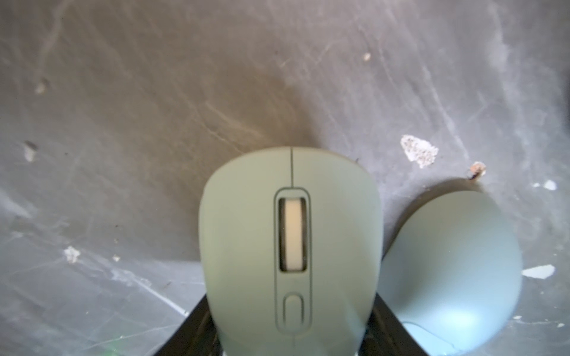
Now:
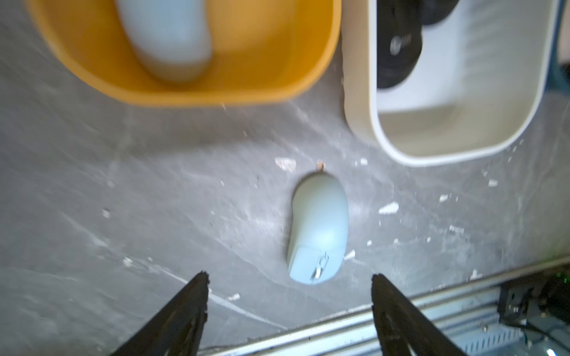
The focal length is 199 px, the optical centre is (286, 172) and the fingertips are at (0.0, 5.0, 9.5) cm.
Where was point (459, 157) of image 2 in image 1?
out of view
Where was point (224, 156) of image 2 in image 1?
[306, 97]
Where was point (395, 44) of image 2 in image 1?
out of view
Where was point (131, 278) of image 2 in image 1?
[78, 281]
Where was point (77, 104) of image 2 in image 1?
out of view
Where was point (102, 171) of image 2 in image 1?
[20, 51]
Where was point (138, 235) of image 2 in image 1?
[97, 212]
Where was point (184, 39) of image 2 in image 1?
out of view
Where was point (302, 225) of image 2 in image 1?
[424, 288]
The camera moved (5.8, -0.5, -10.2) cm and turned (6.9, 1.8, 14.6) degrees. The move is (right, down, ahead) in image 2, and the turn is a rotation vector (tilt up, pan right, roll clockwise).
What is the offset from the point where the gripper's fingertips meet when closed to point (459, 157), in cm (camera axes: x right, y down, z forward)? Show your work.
In image 1: out of view, so can't triangulate
Depth ≈ 16.2 cm
Right of the camera = (x - centre x) · depth / focal length = (459 - 286) · 16.2 / 199 = 14.1 cm
Down from the camera = (y - centre y) · depth / focal length = (157 - 172) · 16.2 / 199 = -1.2 cm
From the fingertips = (right, down, depth) - fingertips = (14.1, -1.2, 16.2) - (0.0, 5.0, 9.5) = (14.1, -6.2, 6.7) cm
Would closing now pinch that exact spot? no
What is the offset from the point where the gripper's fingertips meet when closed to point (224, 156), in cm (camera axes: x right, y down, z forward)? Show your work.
In image 1: (306, 97)
Lens distortion: small
Corrected for the turn = (306, 97) rotated by (-6.9, -1.8, -14.6) degrees = (283, 121)
Shift in x = 283 - 224 = 59 px
Pixels from centre = 283 - 286 = -3 px
Depth = (focal length · move right - pixels from centre · move ahead) / shift = (199 · 5.8 - (-3) · (-10.2)) / 59 = (1154.2 - 30.6) / 59 = 1123.6 / 59 = 19.0 cm
Right of the camera = (x - centre x) · depth / focal length = (224 - 286) · 19.0 / 199 = -5.9 cm
Down from the camera = (y - centre y) · depth / focal length = (156 - 172) · 19.0 / 199 = -1.5 cm
From the fingertips = (right, down, depth) - fingertips = (-5.9, -1.5, 19.0) - (0.0, 5.0, 9.5) = (-5.9, -6.5, 9.5) cm
Would closing now pinch that exact spot? no
